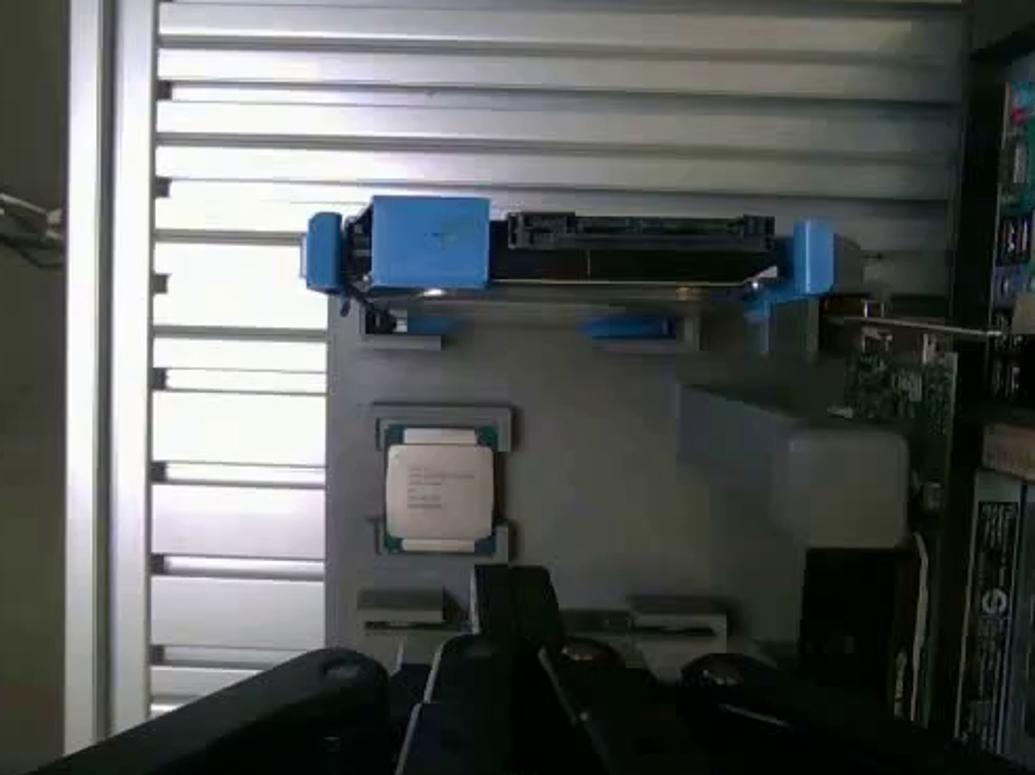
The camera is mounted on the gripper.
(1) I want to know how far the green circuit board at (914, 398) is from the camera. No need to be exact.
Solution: It's about 269 millimetres away.
